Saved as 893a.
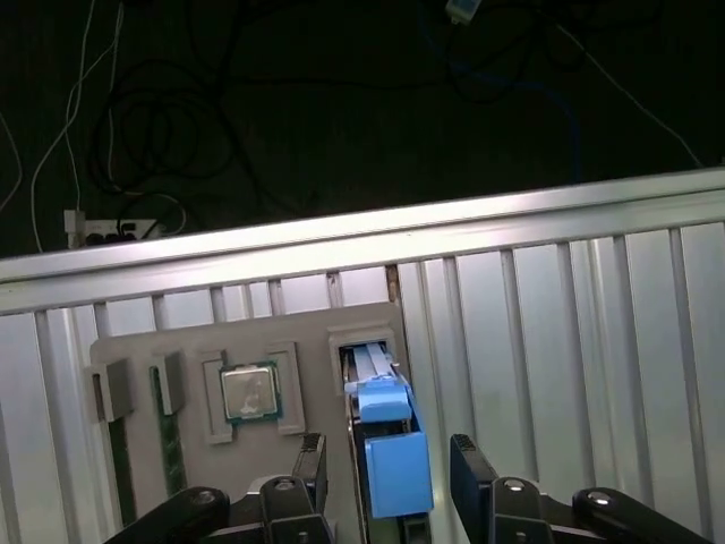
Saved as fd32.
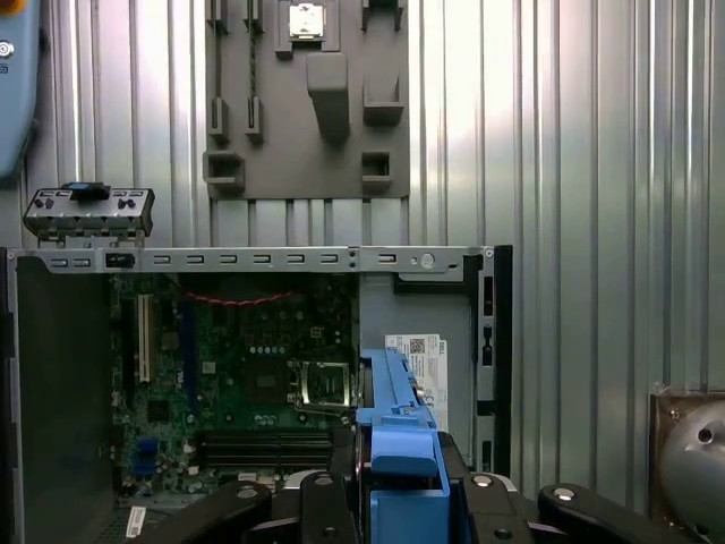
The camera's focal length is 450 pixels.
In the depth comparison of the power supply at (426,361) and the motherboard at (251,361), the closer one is the power supply.
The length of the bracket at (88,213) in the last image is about 0.091 meters.
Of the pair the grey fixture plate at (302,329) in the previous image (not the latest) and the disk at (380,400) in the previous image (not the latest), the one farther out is the grey fixture plate.
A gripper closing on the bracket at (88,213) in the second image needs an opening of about 0.041 meters.
